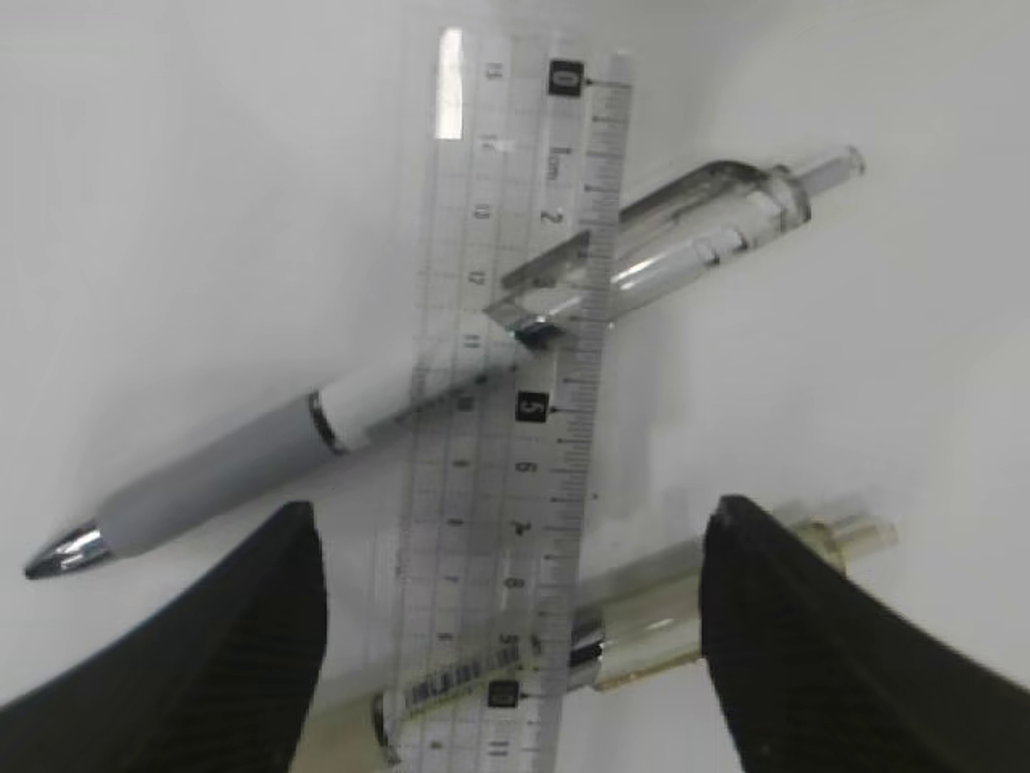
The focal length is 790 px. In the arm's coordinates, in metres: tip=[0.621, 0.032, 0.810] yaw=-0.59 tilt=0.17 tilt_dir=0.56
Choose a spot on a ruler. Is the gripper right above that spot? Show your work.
Ruler: at (515, 371)
Where the gripper would land: (502, 480)
Offset right in the picture ≈ 0.002 m
Offset up in the picture ≈ 0.021 m
Picture right, in the arm's axes = (cos(yaw), sin(yaw)) = (cos(-0.59), sin(-0.59)) = (0.831, -0.556)
Picture up, in the arm's axes = (-sin(yaw), cos(yaw)) = (0.556, 0.831)
Move = offset right * picture right + offset up * picture up = 0.002 * (0.831, -0.556) + 0.021 * (0.556, 0.831) = (0.013, 0.016) m
Target = tip + move = (0.621, 0.032) + (0.013, 0.016) = (0.634, 0.048) m
Distance to move = sqrt(0.013^2 + 0.016^2) = 0.021 m
Lined up (within 0.02 m)? 0.021 >= 0.02, so no
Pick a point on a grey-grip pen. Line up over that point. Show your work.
Grey-grip pen: at (370, 411)
Where the gripper would land: (502, 480)
Offset right in the picture ≈ -0.022 m
Offset up in the picture ≈ 0.015 m
Picture right, in the arm's axes = (cos(yaw), sin(yaw)) = (cos(-0.59), sin(-0.59)) = (0.831, -0.556)
Picture up, in the arm's axes = (-sin(yaw), cos(yaw)) = (0.556, 0.831)
Move = offset right * picture right + offset up * picture up = -0.022 * (0.831, -0.556) + 0.015 * (0.556, 0.831) = (-0.010, 0.025) m
Target = tip + move = (0.621, 0.032) + (-0.010, 0.025) = (0.611, 0.057) m
Distance to move = sqrt((-0.010)^2 + 0.025^2) = 0.027 m
Already lined up (within 0.02 m)? 0.027 >= 0.02, so no
